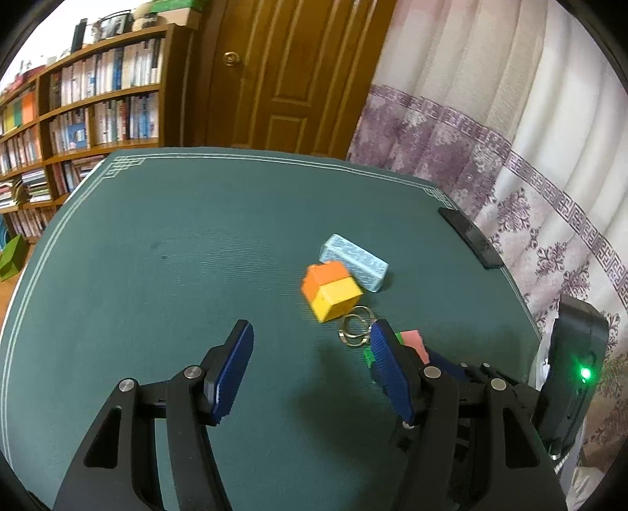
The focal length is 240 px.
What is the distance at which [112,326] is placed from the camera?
5.71 inches

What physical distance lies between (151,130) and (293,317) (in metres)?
1.066

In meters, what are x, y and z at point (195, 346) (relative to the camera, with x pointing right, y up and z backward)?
(-0.087, -0.063, -0.161)

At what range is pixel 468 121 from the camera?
0.415 m

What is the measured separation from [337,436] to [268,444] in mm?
50

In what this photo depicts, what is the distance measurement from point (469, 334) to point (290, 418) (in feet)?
0.727

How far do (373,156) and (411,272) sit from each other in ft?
2.047

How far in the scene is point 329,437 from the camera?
0.453ft

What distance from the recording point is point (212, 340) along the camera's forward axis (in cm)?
16.8

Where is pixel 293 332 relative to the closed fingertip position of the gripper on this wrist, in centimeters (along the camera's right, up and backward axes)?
(-1.3, -2.2, -6.1)

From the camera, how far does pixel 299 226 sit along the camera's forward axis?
0.945ft

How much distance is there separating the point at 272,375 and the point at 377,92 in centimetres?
97.1

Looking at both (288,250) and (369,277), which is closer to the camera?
(369,277)

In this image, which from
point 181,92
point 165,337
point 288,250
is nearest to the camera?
point 165,337

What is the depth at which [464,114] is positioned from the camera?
16.22 inches

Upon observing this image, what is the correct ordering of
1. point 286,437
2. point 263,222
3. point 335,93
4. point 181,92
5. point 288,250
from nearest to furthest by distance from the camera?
point 286,437 → point 288,250 → point 263,222 → point 181,92 → point 335,93

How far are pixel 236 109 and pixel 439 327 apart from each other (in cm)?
115.4

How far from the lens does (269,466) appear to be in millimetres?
115

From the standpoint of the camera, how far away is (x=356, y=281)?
243 millimetres

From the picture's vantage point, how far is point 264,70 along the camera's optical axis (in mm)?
813

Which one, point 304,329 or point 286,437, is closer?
point 286,437

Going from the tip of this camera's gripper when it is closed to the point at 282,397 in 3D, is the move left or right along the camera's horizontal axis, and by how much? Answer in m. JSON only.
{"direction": "left", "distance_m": 0.019}

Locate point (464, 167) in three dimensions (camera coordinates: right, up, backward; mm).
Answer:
(386, 237, -479)

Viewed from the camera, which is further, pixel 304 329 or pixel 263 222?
pixel 263 222

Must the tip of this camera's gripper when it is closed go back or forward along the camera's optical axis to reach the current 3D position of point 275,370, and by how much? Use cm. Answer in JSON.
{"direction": "forward", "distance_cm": 3.5}

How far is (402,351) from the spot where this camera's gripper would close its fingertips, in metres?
0.057

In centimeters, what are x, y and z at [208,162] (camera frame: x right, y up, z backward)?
(-17.1, 16.8, -35.5)
